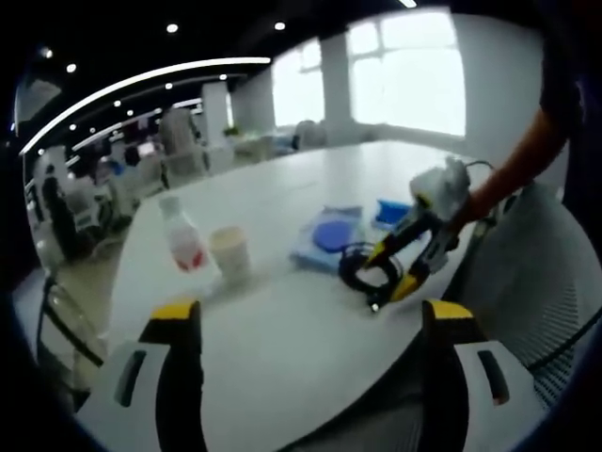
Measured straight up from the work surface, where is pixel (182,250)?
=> 9.9 cm
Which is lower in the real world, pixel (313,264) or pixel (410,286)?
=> Pixel (313,264)
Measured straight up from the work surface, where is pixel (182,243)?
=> 10.9 cm
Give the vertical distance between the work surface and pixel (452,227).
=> 11.7 cm
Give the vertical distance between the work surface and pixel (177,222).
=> 13.7 cm
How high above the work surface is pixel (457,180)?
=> 18.5 cm
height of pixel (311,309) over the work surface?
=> 0.0 cm
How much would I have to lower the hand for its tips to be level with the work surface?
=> 13.9 cm
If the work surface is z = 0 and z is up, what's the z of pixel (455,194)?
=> 16.7 cm
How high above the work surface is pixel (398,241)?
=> 7.2 cm
